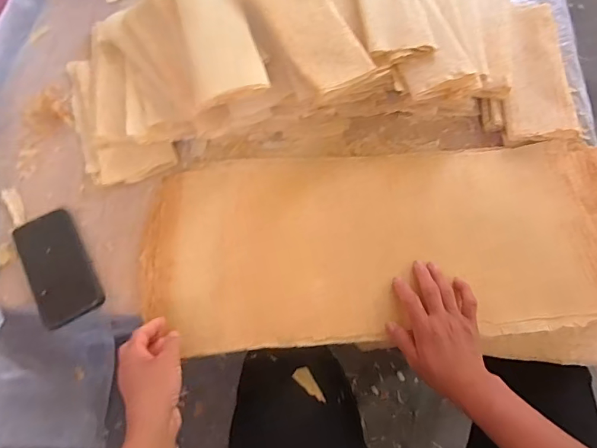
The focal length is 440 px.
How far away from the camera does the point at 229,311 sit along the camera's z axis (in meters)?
0.60

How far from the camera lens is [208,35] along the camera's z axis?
0.67 meters

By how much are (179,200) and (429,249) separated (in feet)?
1.22

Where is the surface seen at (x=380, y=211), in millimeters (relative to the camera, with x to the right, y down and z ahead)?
(120, -18, 637)

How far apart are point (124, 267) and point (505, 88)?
2.078 ft

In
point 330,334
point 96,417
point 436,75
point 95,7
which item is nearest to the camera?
point 330,334

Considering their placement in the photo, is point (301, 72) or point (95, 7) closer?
point (301, 72)

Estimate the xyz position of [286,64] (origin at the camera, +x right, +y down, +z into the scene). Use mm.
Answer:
(-16, -237, 660)

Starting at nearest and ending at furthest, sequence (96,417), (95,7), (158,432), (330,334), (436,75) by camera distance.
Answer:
(158,432) < (330,334) < (436,75) < (96,417) < (95,7)

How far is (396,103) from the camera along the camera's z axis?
0.71 meters

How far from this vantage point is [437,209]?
25.47 inches

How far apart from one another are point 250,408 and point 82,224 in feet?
1.17

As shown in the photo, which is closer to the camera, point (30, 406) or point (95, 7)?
point (30, 406)

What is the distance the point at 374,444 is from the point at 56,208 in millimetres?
789

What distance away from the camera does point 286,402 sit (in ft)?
2.01

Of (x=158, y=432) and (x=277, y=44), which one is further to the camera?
(x=277, y=44)

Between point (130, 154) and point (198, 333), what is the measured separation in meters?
0.30

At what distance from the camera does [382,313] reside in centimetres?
58.6

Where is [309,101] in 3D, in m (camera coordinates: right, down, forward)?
(0.019, -0.183, 0.659)

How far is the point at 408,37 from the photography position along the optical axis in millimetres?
659

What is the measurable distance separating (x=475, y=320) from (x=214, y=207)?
1.277 feet

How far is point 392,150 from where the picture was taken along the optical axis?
712 mm

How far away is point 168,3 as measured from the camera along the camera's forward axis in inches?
28.33
